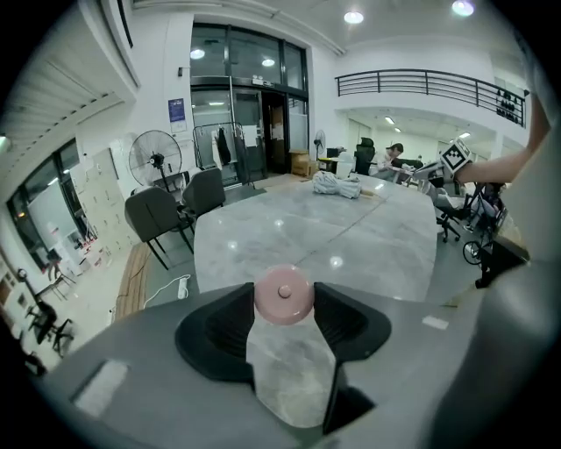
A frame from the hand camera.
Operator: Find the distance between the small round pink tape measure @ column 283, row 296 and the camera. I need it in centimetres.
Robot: Maybe 8.8 centimetres.
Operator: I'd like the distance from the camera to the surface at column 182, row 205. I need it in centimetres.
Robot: Estimated at 122.5 centimetres.
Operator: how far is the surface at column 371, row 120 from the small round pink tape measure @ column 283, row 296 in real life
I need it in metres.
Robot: Roughly 7.320 metres.
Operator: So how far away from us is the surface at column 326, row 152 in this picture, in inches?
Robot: The surface at column 326, row 152 sits about 160.2 inches away.
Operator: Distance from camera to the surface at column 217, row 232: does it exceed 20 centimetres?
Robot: Yes
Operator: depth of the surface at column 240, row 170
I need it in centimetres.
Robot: The depth is 319.3 centimetres.
